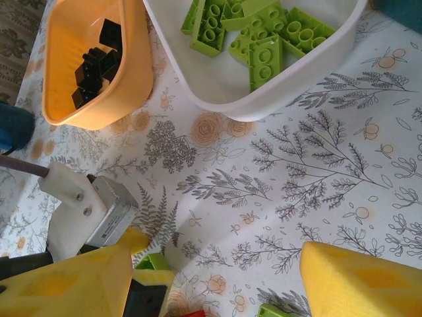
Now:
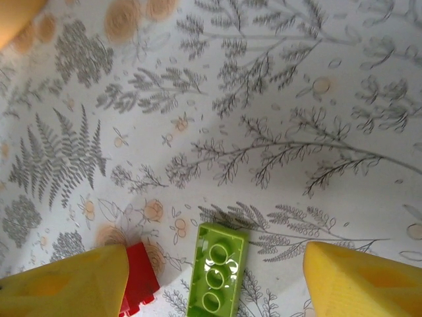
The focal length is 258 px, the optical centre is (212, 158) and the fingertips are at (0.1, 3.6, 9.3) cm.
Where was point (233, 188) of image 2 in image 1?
[287, 278]
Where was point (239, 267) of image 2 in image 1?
out of view
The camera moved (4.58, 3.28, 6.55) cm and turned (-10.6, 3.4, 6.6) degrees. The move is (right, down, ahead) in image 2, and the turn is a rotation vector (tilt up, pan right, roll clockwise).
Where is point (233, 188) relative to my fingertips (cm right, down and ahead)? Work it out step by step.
Same point in image 1: (287, 278)
Lens distortion: small
With the camera's turn undone = (287, 278) rotated by (10.6, -3.4, -6.6) degrees = (276, 215)
Shift in x = 276 - 233 = 43 px
Pixels from centre = 276 - 212 = 64 px
Depth = (focal length * move right - pixels from centre * move ahead) / shift = (258 * 4.58 - 64 * 6.55) / 43 = (1181.64 - 419.2) / 43 = 762.44 / 43 = 17.7 cm
Right of the camera = (x - centre x) * depth / focal length = (233 - 212) * 17.7 / 258 = 1.4 cm
Down from the camera = (y - centre y) * depth / focal length = (188 - 158) * 17.7 / 258 = 2.1 cm
From the fingertips = (right, down, depth) - fingertips = (1.4, 2.1, 17.7) - (0.1, 3.6, 9.3) = (1.3, -1.5, 8.4) cm
Would the fingertips close on that exact spot? no
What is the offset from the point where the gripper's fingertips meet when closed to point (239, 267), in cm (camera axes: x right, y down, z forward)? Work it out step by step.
Same point in image 1: out of view, so can't triangulate
Estimated depth: about 15.2 cm
Right of the camera = (x - centre x) * depth / focal length = (239 - 212) * 15.2 / 258 = 1.6 cm
Down from the camera = (y - centre y) * depth / focal length = (267 - 158) * 15.2 / 258 = 6.4 cm
From the fingertips = (right, down, depth) - fingertips = (1.6, 6.4, 15.2) - (0.1, 3.6, 9.3) = (1.5, 2.8, 5.9) cm
Would the fingertips close on that exact spot? no
